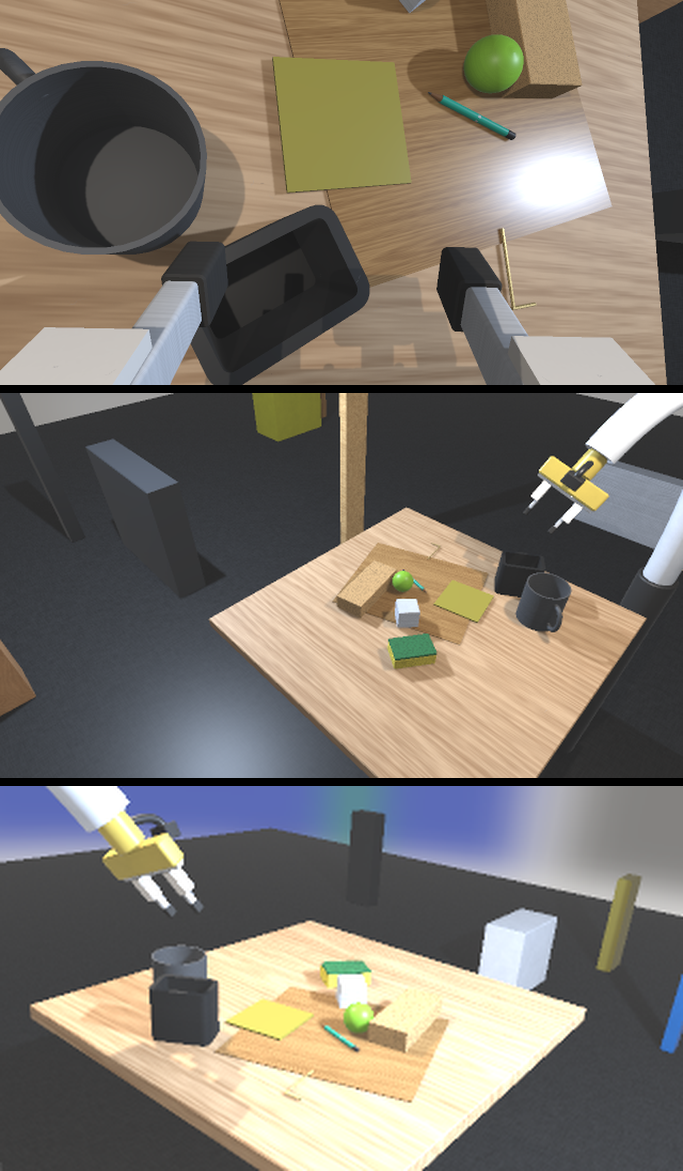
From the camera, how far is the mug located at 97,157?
roughly 26.3 cm
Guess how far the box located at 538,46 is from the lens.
roughly 37.2 cm
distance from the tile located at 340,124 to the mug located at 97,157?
roughly 17.6 cm
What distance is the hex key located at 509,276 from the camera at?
roughly 36.3 cm
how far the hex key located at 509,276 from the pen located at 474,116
roughly 15.2 cm
